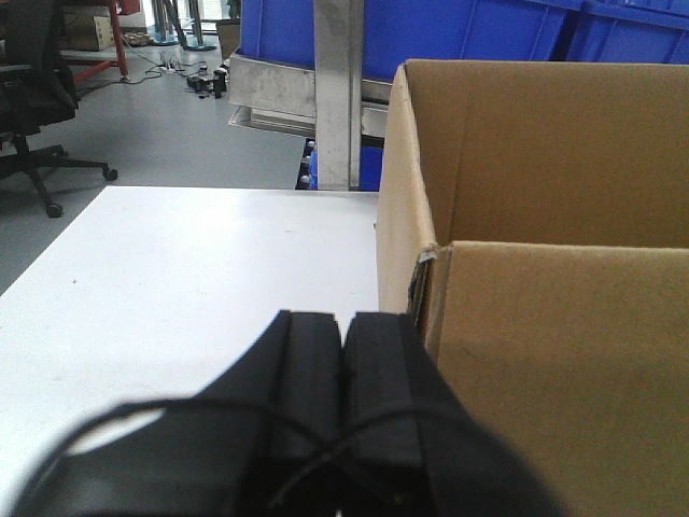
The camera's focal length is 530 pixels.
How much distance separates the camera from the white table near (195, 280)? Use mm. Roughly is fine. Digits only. 590
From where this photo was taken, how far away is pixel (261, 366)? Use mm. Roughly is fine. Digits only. 88
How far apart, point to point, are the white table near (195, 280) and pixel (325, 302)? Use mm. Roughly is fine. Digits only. 148
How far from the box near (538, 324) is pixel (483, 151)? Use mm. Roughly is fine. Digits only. 290
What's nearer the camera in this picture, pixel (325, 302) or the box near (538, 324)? box near (538, 324)
